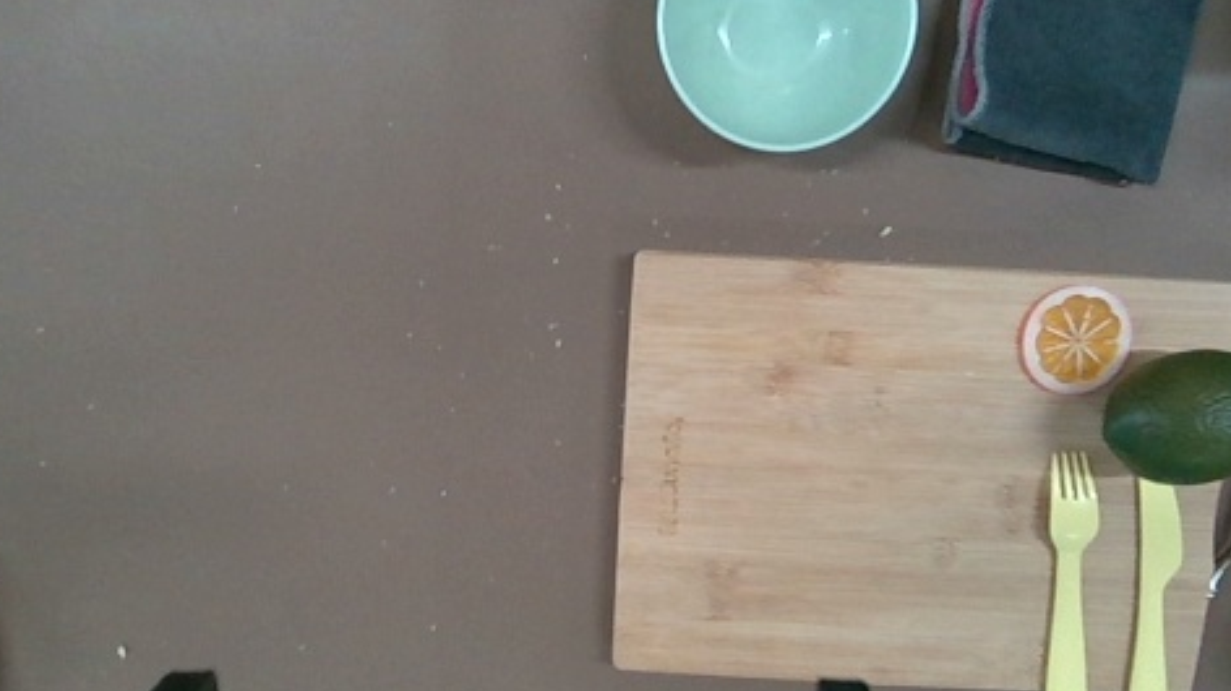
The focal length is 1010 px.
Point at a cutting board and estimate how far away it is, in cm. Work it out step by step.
Location: (848, 478)
Opposite edges: (924, 688), (946, 268)
Apparent span = √((946 − 924)² + (688 − 268)²) = 421 px
True span ≈ 23.8 cm
Depth = focal length × true span ÷ apparent span = 1010 × 23.8 ÷ 421 = 57.1 cm
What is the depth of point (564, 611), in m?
0.582
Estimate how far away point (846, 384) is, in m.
0.534
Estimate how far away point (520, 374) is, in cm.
55.5
